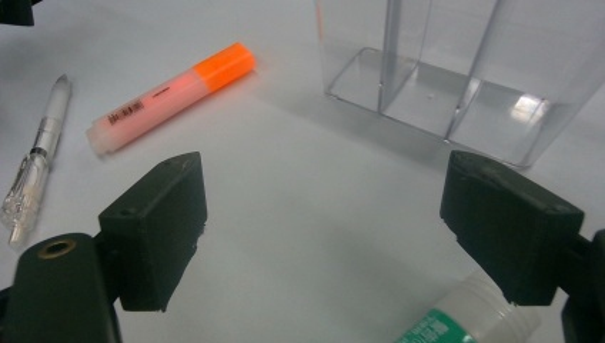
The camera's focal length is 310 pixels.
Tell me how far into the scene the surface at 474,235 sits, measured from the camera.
The depth of the surface at 474,235 is 3.3in.
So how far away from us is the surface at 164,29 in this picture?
The distance between the lens and the surface at 164,29 is 11.1in.
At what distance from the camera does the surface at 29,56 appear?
Relative to the camera, the surface at 29,56 sits at a depth of 11.2in.
